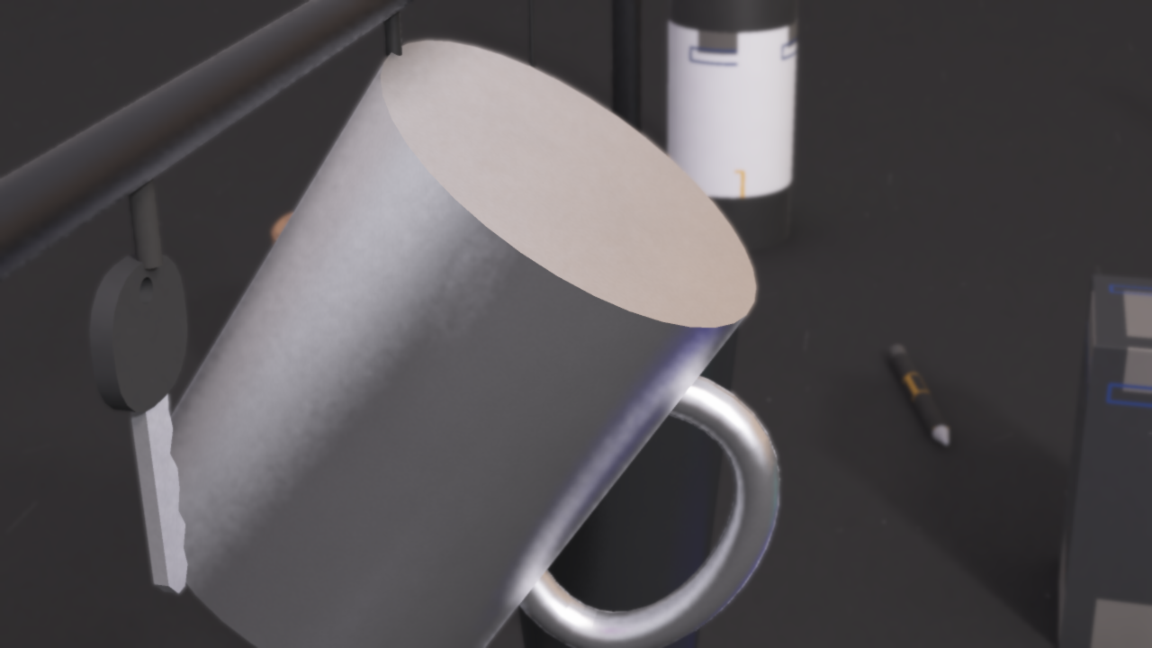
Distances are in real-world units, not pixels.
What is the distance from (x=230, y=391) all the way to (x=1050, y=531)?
1.870 feet

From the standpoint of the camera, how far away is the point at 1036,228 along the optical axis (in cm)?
121.8

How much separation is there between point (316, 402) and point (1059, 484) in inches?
24.30

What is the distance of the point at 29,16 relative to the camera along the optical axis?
6.278 feet

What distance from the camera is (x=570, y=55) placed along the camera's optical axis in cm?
171.1

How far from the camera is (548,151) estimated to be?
343 mm

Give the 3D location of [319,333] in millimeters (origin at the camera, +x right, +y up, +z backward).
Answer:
(-49, -2, -324)

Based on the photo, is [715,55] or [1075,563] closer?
[1075,563]

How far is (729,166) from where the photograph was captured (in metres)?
1.158

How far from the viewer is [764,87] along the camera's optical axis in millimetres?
1140

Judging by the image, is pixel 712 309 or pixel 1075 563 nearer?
pixel 712 309

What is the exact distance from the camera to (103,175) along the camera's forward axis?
21.7 centimetres

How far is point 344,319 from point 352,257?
0.47 inches

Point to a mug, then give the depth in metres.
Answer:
(464,373), 0.313 metres

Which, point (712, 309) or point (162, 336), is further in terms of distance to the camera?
point (712, 309)

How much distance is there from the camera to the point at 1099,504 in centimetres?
69.5

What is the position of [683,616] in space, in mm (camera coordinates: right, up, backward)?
(24, -64, -370)

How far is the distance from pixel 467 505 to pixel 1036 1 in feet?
5.646
